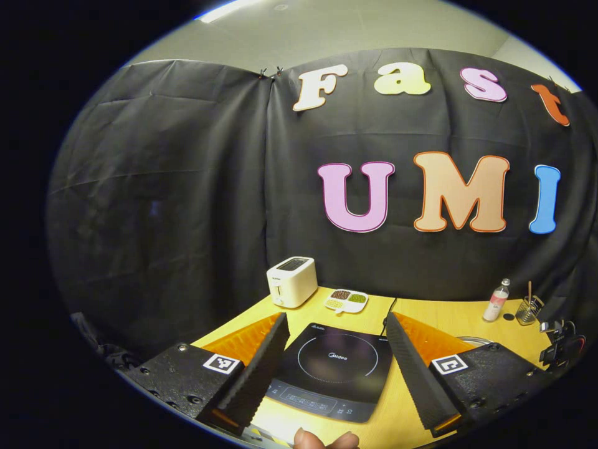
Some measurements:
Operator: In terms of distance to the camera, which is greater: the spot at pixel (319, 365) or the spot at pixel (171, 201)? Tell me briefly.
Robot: Farther: the spot at pixel (171, 201)
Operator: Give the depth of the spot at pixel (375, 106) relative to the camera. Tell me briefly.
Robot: 57.1cm, roughly.
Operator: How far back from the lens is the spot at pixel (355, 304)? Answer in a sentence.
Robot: I'd say 62.2cm.
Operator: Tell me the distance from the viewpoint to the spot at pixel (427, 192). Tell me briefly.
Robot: Depth: 52.9cm.
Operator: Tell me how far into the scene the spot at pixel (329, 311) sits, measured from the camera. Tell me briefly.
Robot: About 62.2cm.
